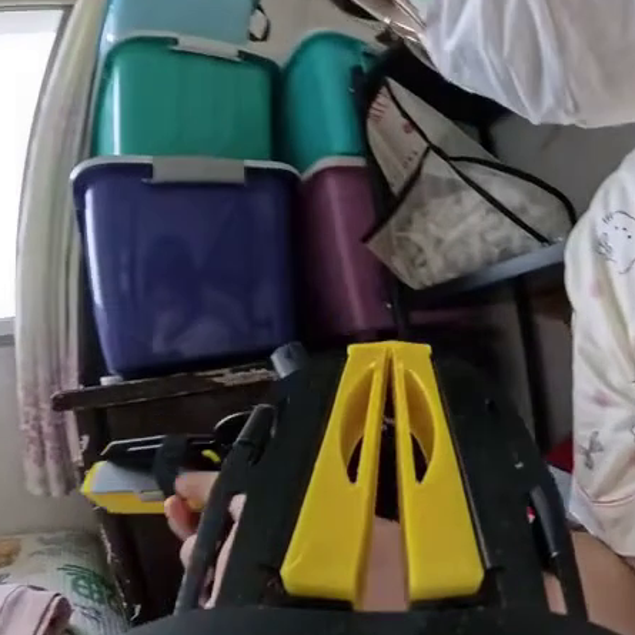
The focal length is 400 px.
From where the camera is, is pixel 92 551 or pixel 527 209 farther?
pixel 92 551

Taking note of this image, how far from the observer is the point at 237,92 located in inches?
41.43

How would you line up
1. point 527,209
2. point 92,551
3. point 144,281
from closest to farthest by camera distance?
point 527,209, point 144,281, point 92,551

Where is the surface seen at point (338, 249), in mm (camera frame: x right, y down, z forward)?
(51, -173, 1006)

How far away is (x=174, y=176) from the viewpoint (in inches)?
34.14

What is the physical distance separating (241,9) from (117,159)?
737 mm

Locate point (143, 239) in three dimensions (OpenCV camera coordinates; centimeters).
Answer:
(-39.9, -17.7, 87.0)

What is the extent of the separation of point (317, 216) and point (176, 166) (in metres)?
0.379

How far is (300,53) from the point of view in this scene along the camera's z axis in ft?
3.607

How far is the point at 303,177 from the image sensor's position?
3.466 ft

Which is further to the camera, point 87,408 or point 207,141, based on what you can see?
point 207,141

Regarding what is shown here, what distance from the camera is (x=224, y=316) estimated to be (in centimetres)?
92.7

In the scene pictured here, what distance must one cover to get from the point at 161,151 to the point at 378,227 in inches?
23.40

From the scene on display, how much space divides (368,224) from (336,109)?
13.63 inches

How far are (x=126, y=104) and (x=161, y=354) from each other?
658mm

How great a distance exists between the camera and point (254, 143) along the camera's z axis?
1078mm

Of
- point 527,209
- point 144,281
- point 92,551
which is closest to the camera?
point 527,209

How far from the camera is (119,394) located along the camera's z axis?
2.317ft

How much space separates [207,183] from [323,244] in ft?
1.082

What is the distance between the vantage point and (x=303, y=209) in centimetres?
107.5

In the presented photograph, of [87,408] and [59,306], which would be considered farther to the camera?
[59,306]

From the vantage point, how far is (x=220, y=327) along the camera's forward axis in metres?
0.919

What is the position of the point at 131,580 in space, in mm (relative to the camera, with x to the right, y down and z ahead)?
(-426, 550, 715)
